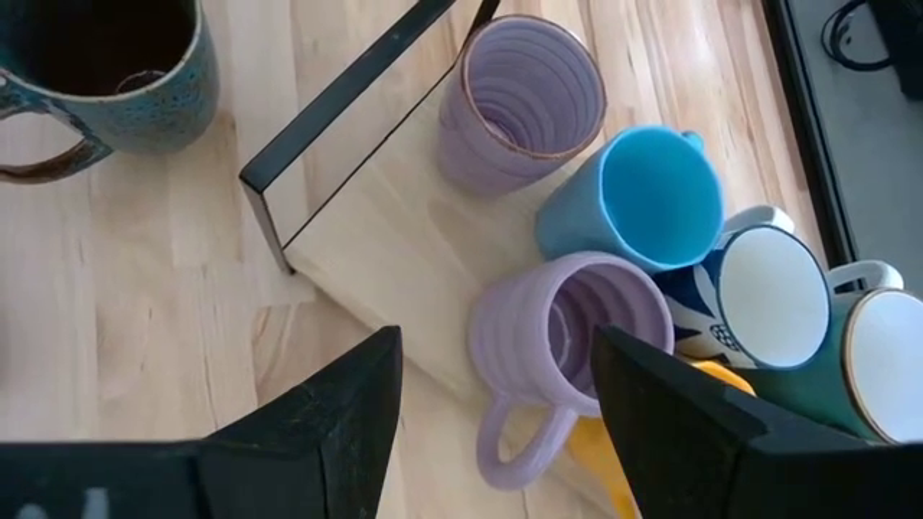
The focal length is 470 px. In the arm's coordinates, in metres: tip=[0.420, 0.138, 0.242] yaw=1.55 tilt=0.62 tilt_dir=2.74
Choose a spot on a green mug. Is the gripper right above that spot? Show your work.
Green mug: pixel (854, 389)
Where the gripper would land: (383, 355)
Error right in the picture ≈ 0.248 m
Error up in the picture ≈ -0.019 m
Picture right, in the arm's axes = (cos(yaw), sin(yaw)) = (cos(1.55), sin(1.55)) = (0.021, 1.000)
Picture up, in the arm's axes = (-sin(yaw), cos(yaw)) = (-1.000, 0.021)
Move = error right × picture right + error up × picture up = 0.248 × (0.021, 1.000) + (-0.019) × (-1.000, 0.021) = (0.024, 0.248) m
Target = tip + move = (0.420, 0.138) + (0.024, 0.248) = (0.444, 0.386) m
Length of the move = √(0.024² + 0.248²) = 0.249 m
Lined up (within 0.02 m)? 0.249 ≥ 0.02, so no
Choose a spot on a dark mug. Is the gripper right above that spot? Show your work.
Dark mug: pixel (107, 59)
Where the gripper would land: (383, 355)
Error right in the picture ≈ -0.195 m
Error up in the picture ≈ 0.191 m
Picture right, in the arm's axes = (cos(yaw), sin(yaw)) = (cos(1.55), sin(1.55)) = (0.021, 1.000)
Picture up, in the arm's axes = (-sin(yaw), cos(yaw)) = (-1.000, 0.021)
Move = error right × picture right + error up × picture up = -0.195 × (0.021, 1.000) + 0.191 × (-1.000, 0.021) = (-0.195, -0.191) m
Target = tip + move = (0.420, 0.138) + (-0.195, -0.191) = (0.225, -0.053) m
Length of the move = √((-0.195)² + (-0.191)²) = 0.273 m
Lined up (within 0.02 m)? 0.273 ≥ 0.02, so no
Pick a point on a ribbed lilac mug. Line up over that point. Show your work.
Ribbed lilac mug: pixel (524, 101)
Where the gripper would land: (383, 355)
Error right in the picture ≈ 0.076 m
Error up in the picture ≈ 0.167 m
Picture right, in the arm's axes = (cos(yaw), sin(yaw)) = (cos(1.55), sin(1.55)) = (0.021, 1.000)
Picture up, in the arm's axes = (-sin(yaw), cos(yaw)) = (-1.000, 0.021)
Move = error right × picture right + error up × picture up = 0.076 × (0.021, 1.000) + 0.167 × (-1.000, 0.021) = (-0.165, 0.080) m
Target = tip + move = (0.420, 0.138) + (-0.165, 0.080) = (0.255, 0.218) m
Length of the move = √((-0.165)² + 0.080²) = 0.183 m
Lined up to begin with (within 0.02 m)? 0.183 ≥ 0.02, so no
